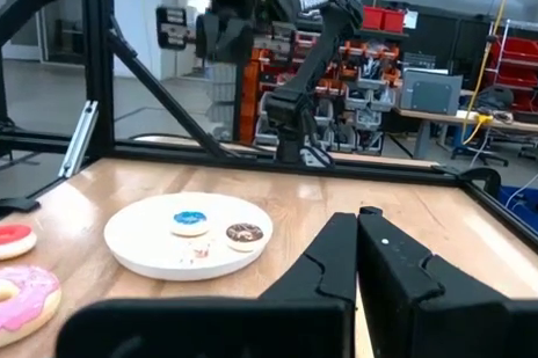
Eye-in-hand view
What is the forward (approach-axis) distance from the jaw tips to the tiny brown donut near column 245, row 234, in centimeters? 30.5 cm
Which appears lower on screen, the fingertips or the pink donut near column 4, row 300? the pink donut near column 4, row 300
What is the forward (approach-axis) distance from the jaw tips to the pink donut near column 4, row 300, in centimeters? 14.9 cm
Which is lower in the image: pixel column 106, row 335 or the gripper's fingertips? pixel column 106, row 335
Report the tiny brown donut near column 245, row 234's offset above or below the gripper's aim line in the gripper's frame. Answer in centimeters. 19.7 cm down
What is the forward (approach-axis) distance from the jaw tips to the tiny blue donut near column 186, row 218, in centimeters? 32.7 cm
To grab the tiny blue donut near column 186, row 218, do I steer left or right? left
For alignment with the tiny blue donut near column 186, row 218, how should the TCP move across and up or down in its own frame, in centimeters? 18.1 cm left; 18.7 cm down
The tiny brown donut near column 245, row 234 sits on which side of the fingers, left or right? left
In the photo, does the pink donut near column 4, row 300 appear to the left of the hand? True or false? true
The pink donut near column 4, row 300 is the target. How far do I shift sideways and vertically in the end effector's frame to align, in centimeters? 27.0 cm left; 16.2 cm down
